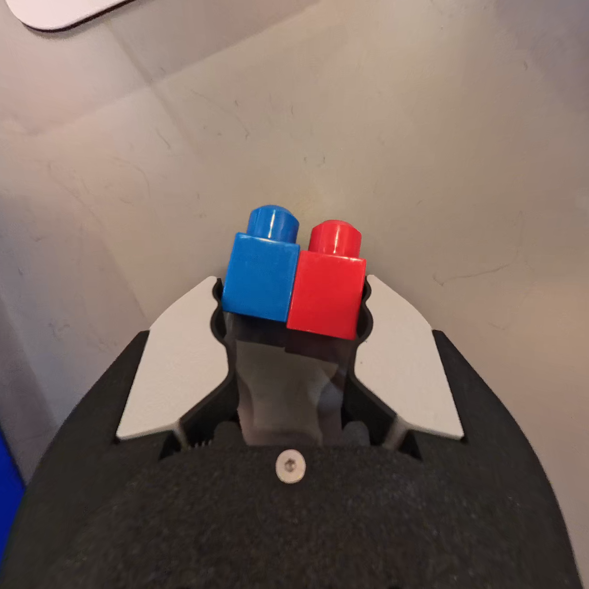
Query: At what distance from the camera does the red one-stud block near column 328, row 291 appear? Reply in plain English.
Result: That's 113 mm.
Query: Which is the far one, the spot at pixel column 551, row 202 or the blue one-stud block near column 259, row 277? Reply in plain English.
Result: It's the spot at pixel column 551, row 202.
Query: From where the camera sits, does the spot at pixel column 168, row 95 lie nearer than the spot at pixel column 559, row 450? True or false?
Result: False.
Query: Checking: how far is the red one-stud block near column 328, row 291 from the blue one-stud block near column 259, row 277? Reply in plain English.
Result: They're about 32 mm apart.
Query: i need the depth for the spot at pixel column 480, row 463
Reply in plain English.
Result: The camera is 53 mm from the spot at pixel column 480, row 463.
